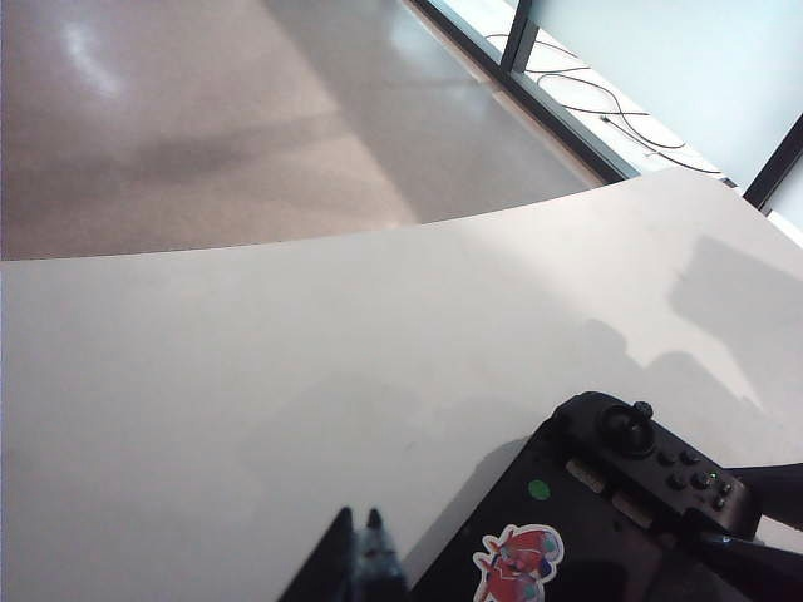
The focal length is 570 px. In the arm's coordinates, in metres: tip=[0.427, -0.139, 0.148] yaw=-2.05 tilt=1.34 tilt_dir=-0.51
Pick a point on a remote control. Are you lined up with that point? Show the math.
Remote control: at (591, 528)
Going straight down, the gripper lands: below the picture
Gap right in the picture ≈ 0.112 m
Gap up in the picture ≈ 0.082 m
Picture right, in the arm's axes = (cos(yaw), sin(yaw)) = (cos(-2.05), sin(-2.05)) = (-0.461, -0.887)
Picture up, in the arm's axes = (-sin(yaw), cos(yaw)) = (0.887, -0.461)
Move = gap right × picture right + gap up × picture up = 0.112 × (-0.461, -0.887) + 0.082 × (0.887, -0.461) = (0.021, -0.137) m
Target = tip + move = (0.427, -0.139) + (0.021, -0.137) = (0.448, -0.276) m
Length of the move = √(0.021² + (-0.137)²) = 0.139 m
Lined up (within 0.02 m)? 0.139 ≥ 0.02, so no
